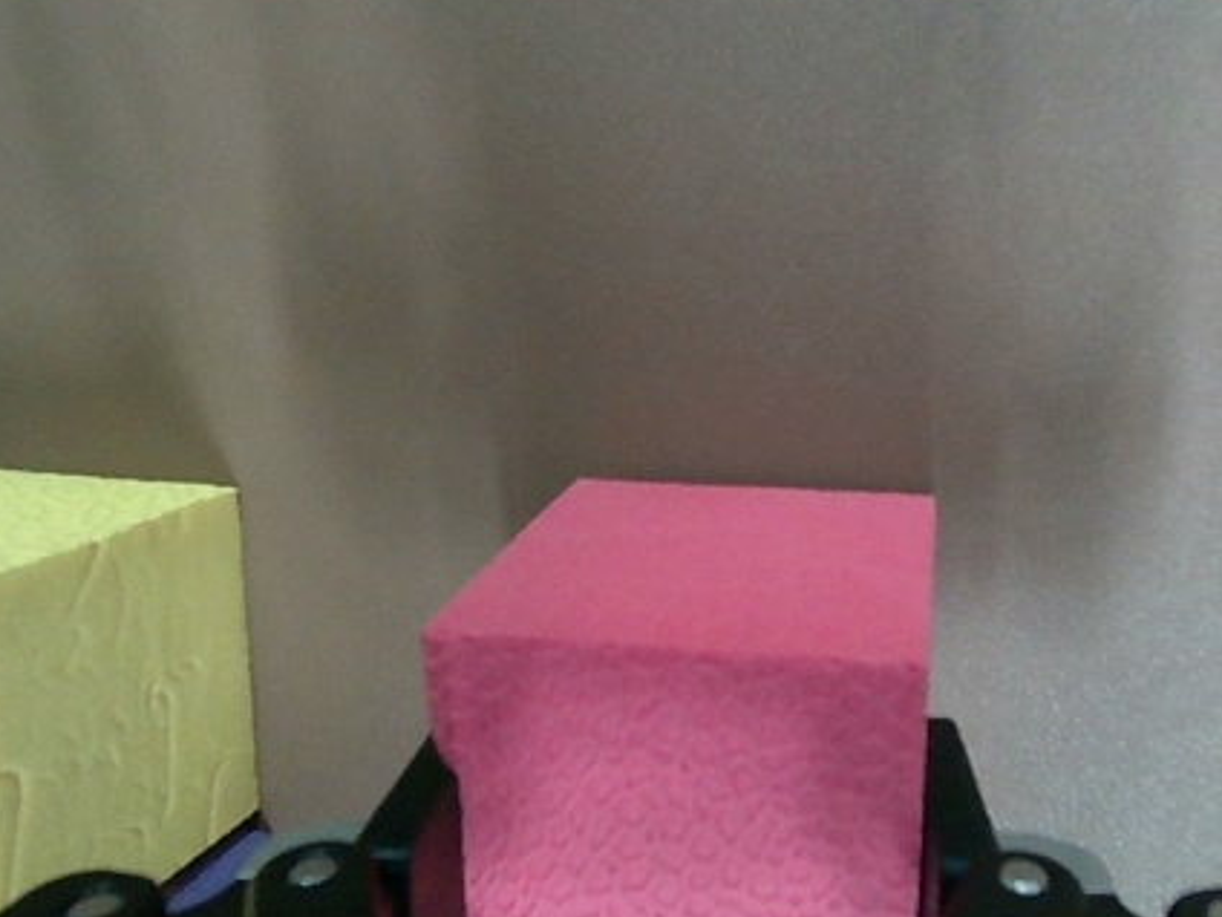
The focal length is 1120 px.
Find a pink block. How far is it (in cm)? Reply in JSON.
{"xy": [681, 676], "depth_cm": 12.6}
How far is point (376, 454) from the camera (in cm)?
19.7
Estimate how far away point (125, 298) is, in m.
0.20
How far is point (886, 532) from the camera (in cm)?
16.4
